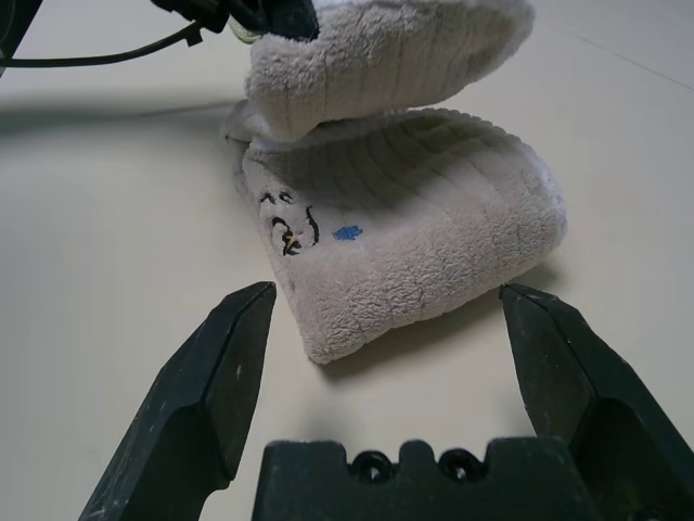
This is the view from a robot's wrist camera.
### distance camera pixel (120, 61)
It's roughly 382 mm from the lens.

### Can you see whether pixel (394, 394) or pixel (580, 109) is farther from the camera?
Probably pixel (580, 109).

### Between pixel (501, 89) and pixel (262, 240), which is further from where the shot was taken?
It's pixel (501, 89).

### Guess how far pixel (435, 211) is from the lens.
It's about 175 mm away.

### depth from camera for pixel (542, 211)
It's roughly 171 mm from the lens.

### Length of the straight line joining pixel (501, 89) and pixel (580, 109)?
They're about 67 mm apart.

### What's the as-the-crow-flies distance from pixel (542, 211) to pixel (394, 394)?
Looks like 94 mm.

